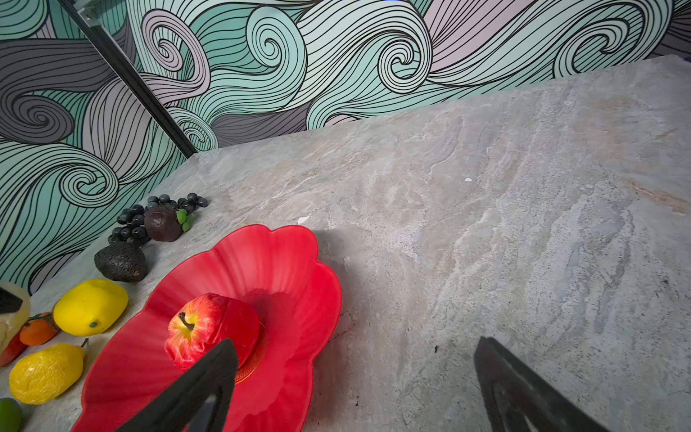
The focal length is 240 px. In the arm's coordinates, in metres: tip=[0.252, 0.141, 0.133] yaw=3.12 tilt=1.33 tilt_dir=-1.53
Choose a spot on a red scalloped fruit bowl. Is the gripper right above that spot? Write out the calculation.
Red scalloped fruit bowl: at (262, 267)
Where the gripper would land: (403, 424)
Gap right in the image ~ -0.149 m
Gap up in the image ~ 0.152 m
Image right, in the arm's axes = (cos(yaw), sin(yaw)) = (cos(3.12), sin(3.12)) = (-1.000, 0.022)
Image up, in the arm's axes = (-sin(yaw), cos(yaw)) = (-0.022, -1.000)
Move = gap right * image right + gap up * image up = -0.149 * (-1.000, 0.022) + 0.152 * (-0.022, -1.000) = (0.146, -0.155) m
New position = tip + move = (0.252, 0.141) + (0.146, -0.155) = (0.398, -0.014) m
Distance to move = sqrt(0.146**2 + (-0.155)**2) = 0.213 m
Lined up (within 0.02 m)? 0.213 >= 0.02, so no
